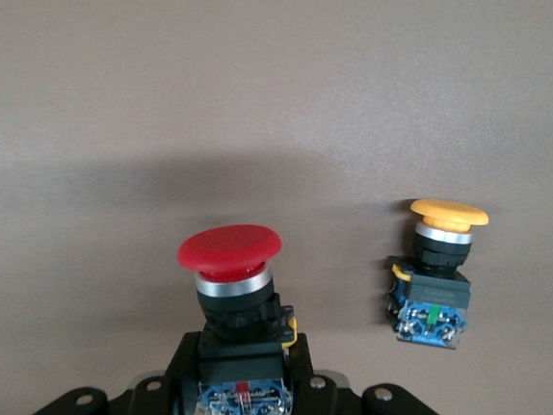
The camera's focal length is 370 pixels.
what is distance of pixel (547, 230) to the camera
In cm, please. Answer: Around 22cm
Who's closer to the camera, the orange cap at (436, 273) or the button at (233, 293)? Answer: The button
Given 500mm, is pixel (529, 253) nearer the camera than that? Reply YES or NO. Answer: YES
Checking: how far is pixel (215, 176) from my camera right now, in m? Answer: Around 0.22m
